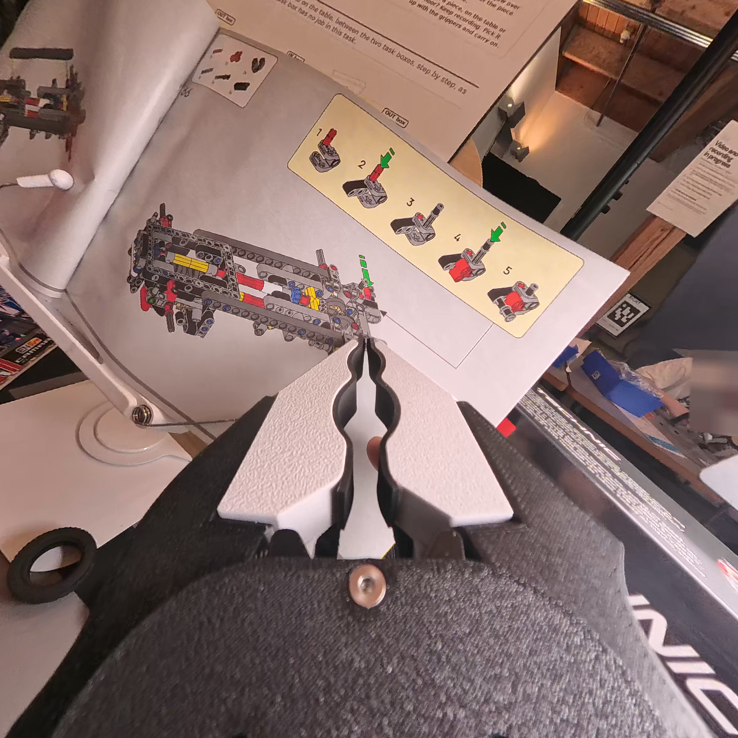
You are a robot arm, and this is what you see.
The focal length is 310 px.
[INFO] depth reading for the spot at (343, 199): 16 cm
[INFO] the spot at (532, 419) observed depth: 16 cm
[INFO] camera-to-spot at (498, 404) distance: 14 cm
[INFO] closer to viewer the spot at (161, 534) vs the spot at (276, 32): the spot at (161, 534)
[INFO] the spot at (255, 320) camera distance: 16 cm
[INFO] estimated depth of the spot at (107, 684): 4 cm
